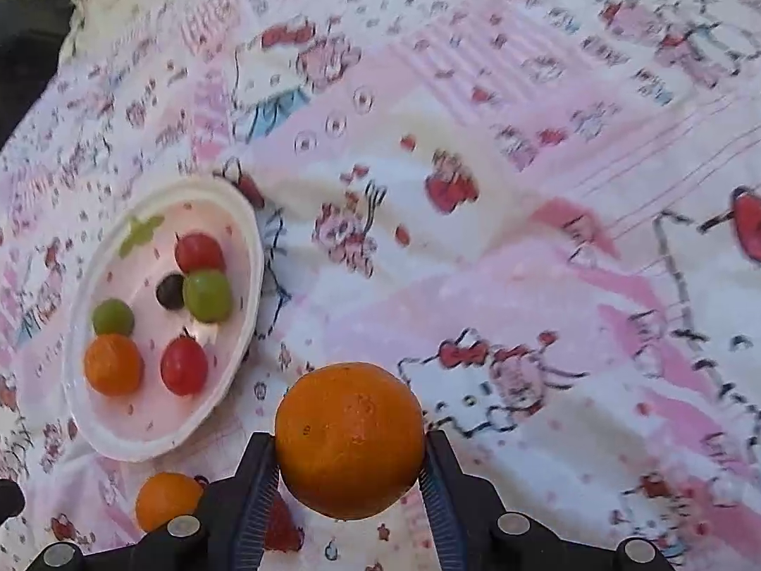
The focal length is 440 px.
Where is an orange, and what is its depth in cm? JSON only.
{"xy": [348, 423], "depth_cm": 10.7}
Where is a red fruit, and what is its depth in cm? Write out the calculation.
Position in the image: (183, 365)
Edge pixels: (184, 335), (184, 395)
Size in the image = 395 − 335 = 60 px
True size ≈ 3.5 cm
Distance = focal length × true size / size in the image = 440 × 3.5 / 60 = 25.7 cm
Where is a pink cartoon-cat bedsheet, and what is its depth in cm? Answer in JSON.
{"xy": [578, 152], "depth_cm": 16.1}
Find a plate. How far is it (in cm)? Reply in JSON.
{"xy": [148, 423], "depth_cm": 25.8}
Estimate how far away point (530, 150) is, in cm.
17.2
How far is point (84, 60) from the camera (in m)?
0.604
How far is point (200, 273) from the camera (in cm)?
24.9
